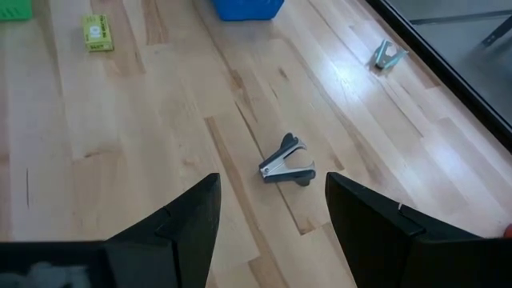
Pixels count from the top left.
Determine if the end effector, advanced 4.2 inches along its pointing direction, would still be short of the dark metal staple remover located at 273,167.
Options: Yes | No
Yes
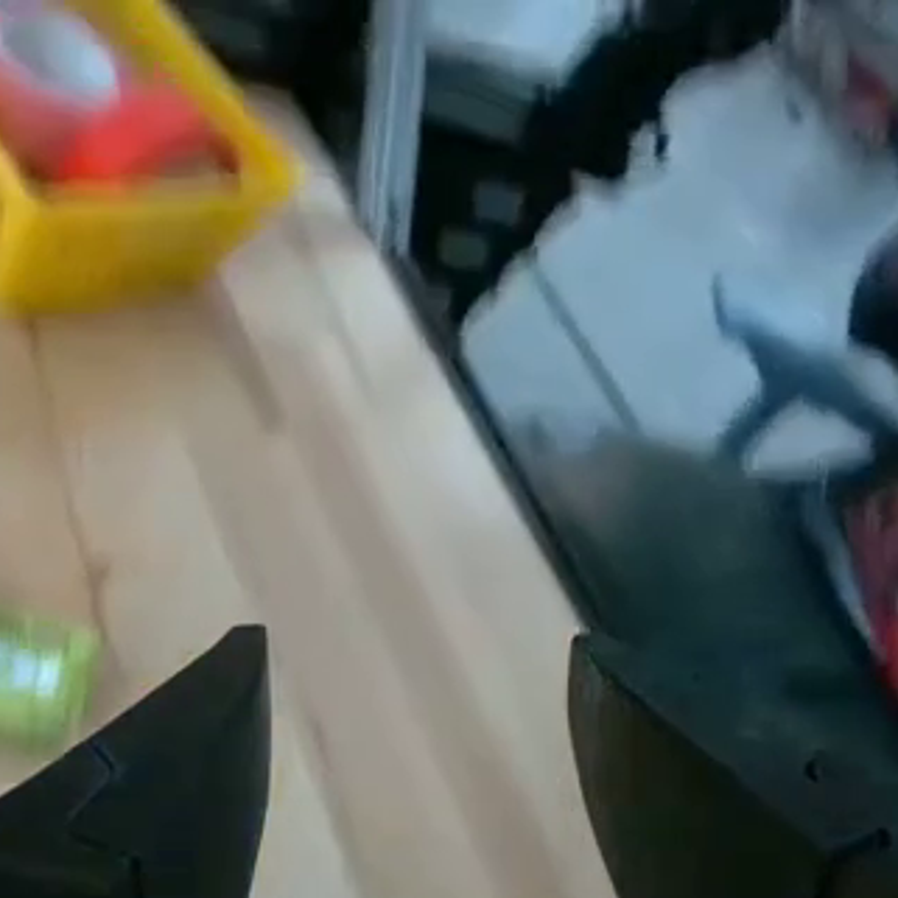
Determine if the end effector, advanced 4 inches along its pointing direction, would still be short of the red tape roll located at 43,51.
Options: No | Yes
Yes
